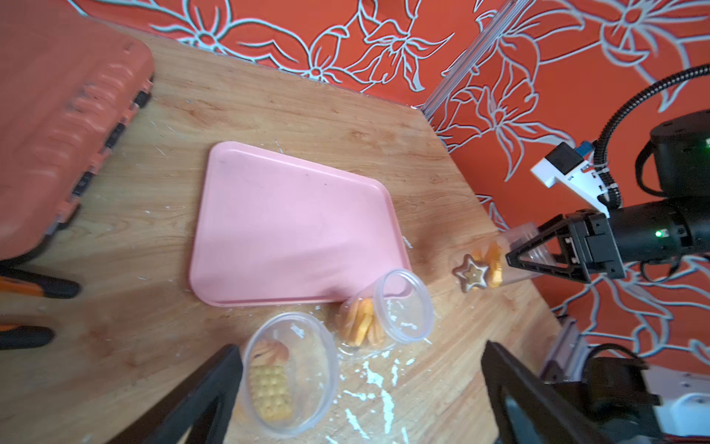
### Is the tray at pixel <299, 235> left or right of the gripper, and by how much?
left by 0.08 metres

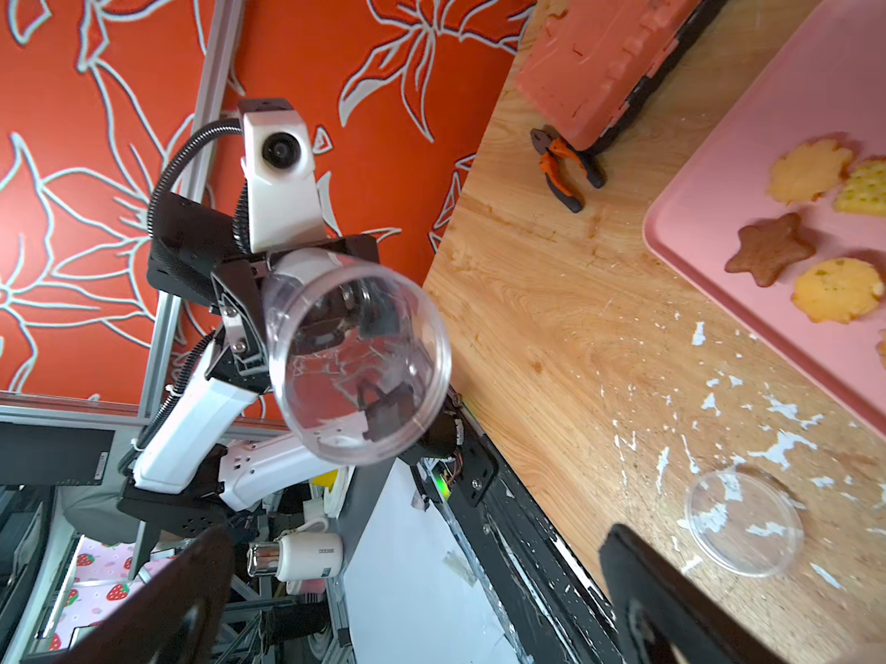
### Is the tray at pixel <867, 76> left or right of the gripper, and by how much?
right by 0.31 metres

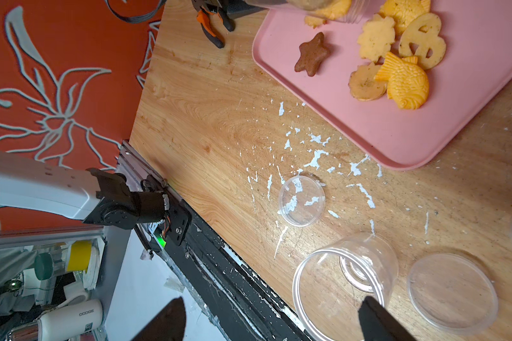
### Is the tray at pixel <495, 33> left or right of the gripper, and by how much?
right by 0.20 metres

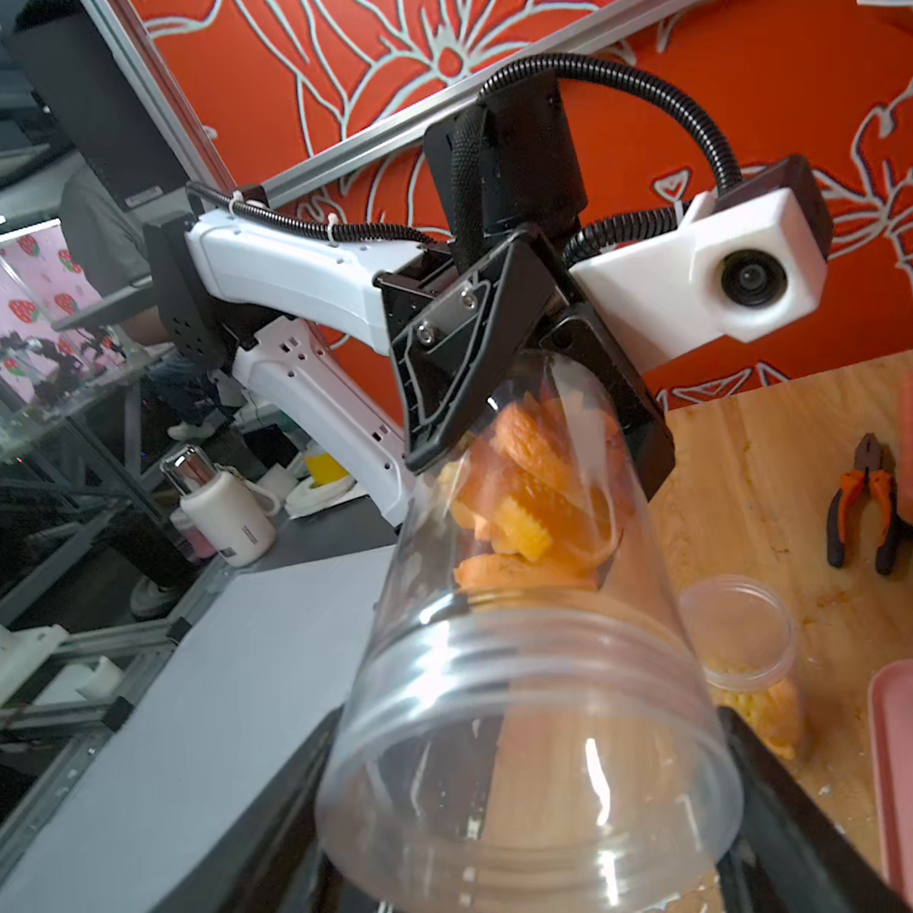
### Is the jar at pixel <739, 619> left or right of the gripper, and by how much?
right by 0.12 metres

